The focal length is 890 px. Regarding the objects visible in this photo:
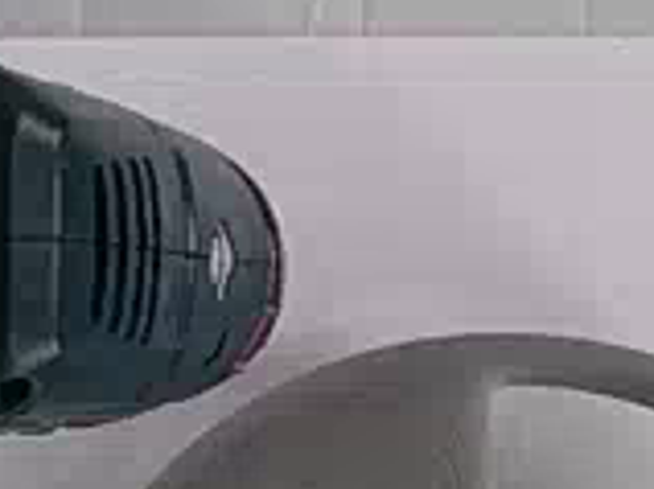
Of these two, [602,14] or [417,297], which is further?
[602,14]

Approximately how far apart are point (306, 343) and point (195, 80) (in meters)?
0.105

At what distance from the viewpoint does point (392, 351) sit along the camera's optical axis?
0.900 feet

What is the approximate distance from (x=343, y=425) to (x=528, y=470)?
0.116m

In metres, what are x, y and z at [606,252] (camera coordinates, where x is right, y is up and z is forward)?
(0.100, -0.003, 0.352)

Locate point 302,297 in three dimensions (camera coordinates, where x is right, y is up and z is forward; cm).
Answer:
(-1.0, -2.0, 33.1)

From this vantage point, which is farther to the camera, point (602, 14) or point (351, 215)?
point (602, 14)

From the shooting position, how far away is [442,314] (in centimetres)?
34.1

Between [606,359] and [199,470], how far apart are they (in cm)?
12.4

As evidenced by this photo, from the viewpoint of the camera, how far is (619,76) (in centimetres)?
35.1

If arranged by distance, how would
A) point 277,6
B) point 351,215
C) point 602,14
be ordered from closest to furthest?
point 351,215 < point 277,6 < point 602,14

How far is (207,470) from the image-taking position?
0.263m

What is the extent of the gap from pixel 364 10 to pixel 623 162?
63.0 centimetres

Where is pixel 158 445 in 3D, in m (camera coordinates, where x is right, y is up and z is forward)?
(-0.063, -0.075, 0.323)

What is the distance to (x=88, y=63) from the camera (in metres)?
0.314

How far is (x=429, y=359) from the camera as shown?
27.0 cm

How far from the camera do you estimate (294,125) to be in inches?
12.96

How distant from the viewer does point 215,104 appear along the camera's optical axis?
0.323 meters

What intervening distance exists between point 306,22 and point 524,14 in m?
0.226

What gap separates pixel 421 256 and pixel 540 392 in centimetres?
6.7

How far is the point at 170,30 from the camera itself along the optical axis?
0.902m

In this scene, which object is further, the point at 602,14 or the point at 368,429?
the point at 602,14

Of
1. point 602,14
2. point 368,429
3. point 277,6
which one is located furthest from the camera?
point 602,14
